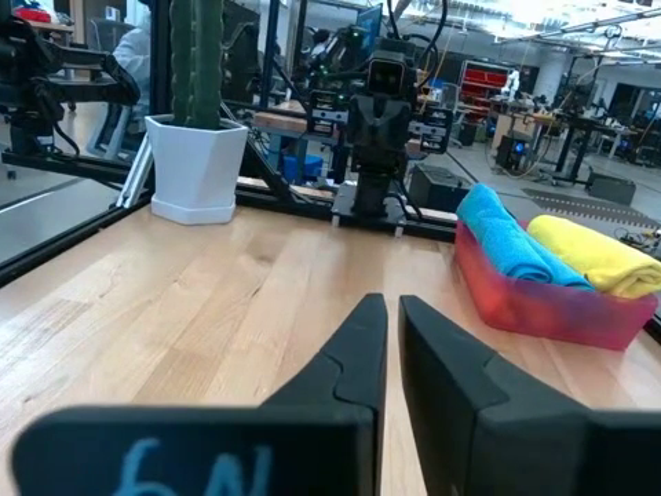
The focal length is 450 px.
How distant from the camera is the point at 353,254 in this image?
644 mm

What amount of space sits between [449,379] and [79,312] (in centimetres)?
43.3

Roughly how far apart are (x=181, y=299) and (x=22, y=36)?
52.6 cm

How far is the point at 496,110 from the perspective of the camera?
4844 millimetres

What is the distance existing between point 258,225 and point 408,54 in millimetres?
329

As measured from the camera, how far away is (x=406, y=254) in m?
0.675

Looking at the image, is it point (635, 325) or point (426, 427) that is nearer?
point (426, 427)

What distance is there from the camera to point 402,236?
75.2cm

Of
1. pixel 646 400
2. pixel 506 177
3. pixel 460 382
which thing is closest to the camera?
pixel 460 382

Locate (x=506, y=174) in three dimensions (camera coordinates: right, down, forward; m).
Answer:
(1.964, -0.824, 4.921)

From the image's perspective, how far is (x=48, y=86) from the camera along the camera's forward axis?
0.725m

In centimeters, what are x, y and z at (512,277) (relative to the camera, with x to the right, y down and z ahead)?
(19.9, 3.2, 48.0)

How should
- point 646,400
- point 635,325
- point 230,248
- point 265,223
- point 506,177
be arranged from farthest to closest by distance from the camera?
point 506,177
point 265,223
point 230,248
point 635,325
point 646,400

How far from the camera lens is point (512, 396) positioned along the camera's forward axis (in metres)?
0.061

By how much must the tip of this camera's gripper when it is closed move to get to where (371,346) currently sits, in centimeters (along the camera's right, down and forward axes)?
(-0.7, -0.2, -3.1)

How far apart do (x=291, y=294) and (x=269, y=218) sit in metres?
0.256

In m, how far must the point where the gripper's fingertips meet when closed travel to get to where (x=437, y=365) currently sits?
0.036

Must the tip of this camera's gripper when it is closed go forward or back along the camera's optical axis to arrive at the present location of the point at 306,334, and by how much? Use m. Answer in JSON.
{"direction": "forward", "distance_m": 0.328}

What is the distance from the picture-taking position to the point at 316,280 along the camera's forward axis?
0.550m

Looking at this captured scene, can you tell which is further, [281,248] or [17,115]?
[17,115]

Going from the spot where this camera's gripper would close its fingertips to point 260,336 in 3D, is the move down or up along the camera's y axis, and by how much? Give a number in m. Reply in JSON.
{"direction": "down", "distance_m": 0.065}

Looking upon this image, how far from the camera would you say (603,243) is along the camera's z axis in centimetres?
55.1

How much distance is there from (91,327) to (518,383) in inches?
16.28

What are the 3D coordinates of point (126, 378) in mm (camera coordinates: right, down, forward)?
(-157, 100, 345)

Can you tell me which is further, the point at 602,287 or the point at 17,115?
the point at 17,115

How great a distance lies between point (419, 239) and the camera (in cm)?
74.9

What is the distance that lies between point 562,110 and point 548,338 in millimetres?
5012
